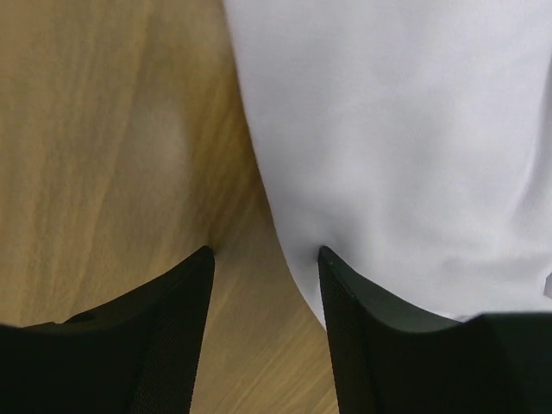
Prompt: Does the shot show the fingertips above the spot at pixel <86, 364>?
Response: Yes.

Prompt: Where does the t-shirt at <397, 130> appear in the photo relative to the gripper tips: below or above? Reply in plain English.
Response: In the photo, the t-shirt at <397, 130> is above the gripper tips.

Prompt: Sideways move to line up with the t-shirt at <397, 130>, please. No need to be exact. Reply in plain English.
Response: Maybe 5 cm right.

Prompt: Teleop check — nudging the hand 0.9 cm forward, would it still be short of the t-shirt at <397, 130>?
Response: Yes

